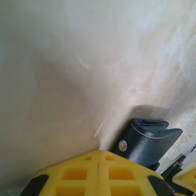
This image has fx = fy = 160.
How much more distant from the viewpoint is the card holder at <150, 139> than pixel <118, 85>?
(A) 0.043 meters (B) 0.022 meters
B
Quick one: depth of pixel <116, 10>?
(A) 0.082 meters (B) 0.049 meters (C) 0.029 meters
B
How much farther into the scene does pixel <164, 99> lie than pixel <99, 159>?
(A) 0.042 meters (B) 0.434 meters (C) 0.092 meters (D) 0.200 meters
A
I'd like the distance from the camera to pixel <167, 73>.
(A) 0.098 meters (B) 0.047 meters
A
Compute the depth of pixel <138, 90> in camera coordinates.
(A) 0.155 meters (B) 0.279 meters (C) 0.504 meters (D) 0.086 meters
D
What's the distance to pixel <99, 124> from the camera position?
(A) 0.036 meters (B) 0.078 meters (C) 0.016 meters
B
